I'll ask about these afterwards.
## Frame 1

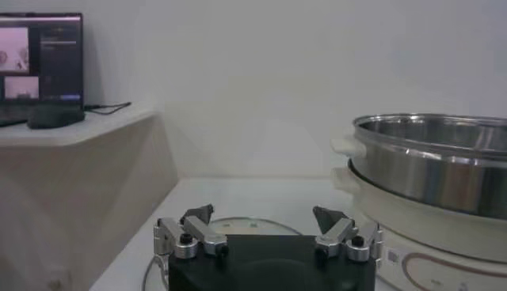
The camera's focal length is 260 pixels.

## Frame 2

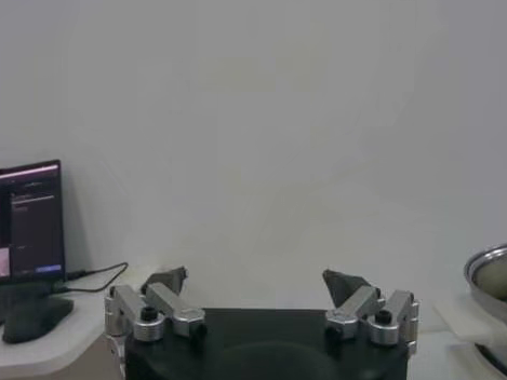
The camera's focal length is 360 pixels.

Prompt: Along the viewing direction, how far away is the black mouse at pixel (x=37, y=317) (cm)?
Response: approx. 46.2 cm

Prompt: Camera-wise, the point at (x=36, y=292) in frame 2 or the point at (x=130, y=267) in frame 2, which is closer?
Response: the point at (x=36, y=292) in frame 2

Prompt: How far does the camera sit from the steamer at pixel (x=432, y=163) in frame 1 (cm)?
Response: approx. 29.7 cm

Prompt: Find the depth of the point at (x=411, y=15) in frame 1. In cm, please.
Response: approx. 65.4 cm

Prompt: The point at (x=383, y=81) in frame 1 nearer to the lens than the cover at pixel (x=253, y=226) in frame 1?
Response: nope

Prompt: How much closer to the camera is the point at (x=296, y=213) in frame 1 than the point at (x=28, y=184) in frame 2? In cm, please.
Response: 13.4 cm

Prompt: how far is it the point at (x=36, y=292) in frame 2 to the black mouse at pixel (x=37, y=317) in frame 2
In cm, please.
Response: approx. 19.2 cm

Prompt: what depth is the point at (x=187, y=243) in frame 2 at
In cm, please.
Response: approx. 73.1 cm

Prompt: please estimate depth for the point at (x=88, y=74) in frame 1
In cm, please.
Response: approx. 73.9 cm

